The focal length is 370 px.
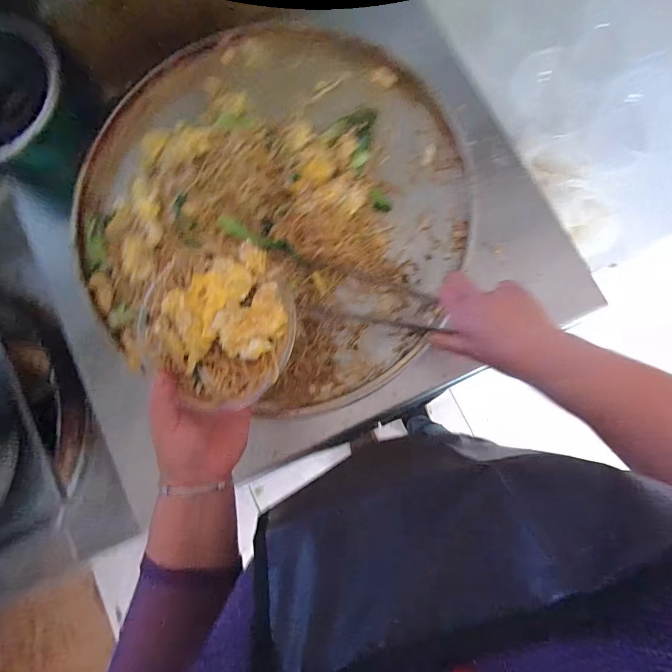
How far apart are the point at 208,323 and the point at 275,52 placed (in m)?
0.49

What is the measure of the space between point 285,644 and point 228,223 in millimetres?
470

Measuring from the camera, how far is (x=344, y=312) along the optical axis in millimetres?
523

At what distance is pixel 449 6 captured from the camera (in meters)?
0.58

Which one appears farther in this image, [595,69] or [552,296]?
[595,69]

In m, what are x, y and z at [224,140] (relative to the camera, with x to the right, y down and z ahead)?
(-0.155, -0.273, 0.519)

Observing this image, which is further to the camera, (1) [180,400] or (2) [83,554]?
(2) [83,554]

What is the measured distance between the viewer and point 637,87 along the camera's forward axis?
24.45 inches

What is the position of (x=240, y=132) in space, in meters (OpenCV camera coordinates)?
(-0.133, -0.284, 0.522)

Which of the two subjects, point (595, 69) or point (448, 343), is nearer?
point (448, 343)

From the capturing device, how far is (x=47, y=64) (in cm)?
53.8

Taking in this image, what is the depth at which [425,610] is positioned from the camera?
0.569ft

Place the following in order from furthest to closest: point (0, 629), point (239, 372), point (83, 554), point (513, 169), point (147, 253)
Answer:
point (0, 629), point (83, 554), point (513, 169), point (147, 253), point (239, 372)

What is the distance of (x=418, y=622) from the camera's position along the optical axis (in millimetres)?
170

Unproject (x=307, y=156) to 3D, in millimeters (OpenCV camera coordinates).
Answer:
(-40, -251, 521)

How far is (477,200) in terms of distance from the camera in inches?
19.51

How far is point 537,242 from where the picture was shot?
54.3 cm

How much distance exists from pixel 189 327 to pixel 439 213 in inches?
14.94

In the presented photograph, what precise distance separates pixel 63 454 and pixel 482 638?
0.72m

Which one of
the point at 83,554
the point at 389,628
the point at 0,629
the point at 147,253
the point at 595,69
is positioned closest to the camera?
the point at 389,628

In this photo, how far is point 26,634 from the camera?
1.26 metres

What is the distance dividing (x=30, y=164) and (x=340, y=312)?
564 mm

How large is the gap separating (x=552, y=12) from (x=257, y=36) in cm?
47.4
